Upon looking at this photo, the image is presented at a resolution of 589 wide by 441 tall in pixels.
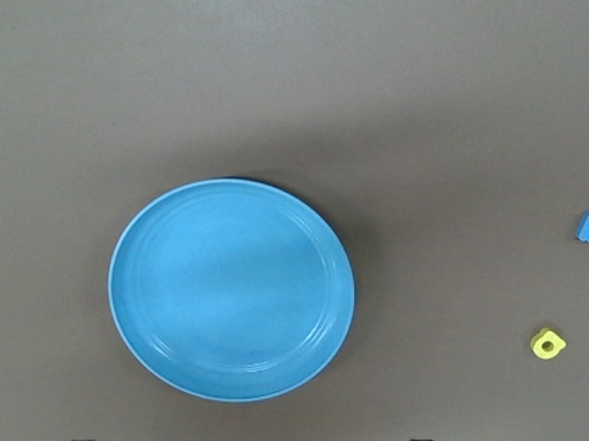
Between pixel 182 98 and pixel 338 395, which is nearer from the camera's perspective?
pixel 182 98

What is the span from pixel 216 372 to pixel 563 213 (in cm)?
31.8

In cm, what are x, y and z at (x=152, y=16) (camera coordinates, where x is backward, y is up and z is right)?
(-38.0, 14.4, -10.1)

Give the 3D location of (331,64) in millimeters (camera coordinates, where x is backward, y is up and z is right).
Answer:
(-391, 113, 27)

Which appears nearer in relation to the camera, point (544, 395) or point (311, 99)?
point (311, 99)

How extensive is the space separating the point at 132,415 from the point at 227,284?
6.55 inches

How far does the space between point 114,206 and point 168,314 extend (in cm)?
10.0

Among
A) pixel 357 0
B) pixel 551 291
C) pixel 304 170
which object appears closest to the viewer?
pixel 357 0

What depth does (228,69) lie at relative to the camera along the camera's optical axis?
1.282 feet

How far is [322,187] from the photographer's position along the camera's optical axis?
16.41 inches

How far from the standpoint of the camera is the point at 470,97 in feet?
1.306

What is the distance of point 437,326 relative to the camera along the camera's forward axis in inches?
17.86

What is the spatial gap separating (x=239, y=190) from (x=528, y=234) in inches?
9.33

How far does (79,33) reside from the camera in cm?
38.2

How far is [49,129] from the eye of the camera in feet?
1.319

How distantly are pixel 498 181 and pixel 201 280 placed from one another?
0.252 metres

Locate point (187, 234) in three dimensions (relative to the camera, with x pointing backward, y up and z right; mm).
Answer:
(-423, -11, -86)

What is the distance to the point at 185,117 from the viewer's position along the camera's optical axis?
400 millimetres

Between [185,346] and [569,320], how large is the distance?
1.098ft

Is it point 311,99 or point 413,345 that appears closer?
point 311,99

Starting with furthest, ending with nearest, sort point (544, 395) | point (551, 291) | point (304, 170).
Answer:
point (544, 395) → point (551, 291) → point (304, 170)

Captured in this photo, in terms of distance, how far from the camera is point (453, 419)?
48.3cm

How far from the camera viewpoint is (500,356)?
463 mm
